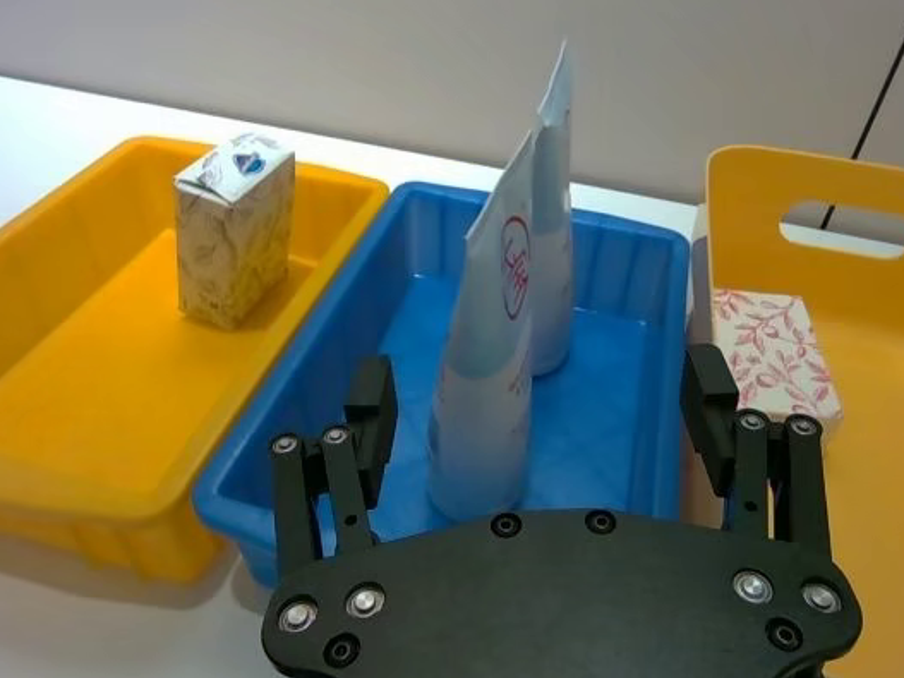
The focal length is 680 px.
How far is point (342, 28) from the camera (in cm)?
53.6
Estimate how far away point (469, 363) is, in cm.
23.7
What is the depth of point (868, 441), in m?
0.386
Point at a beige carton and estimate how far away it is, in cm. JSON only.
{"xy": [232, 227], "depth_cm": 34.2}
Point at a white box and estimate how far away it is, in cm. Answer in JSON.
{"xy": [772, 356], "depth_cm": 38.2}
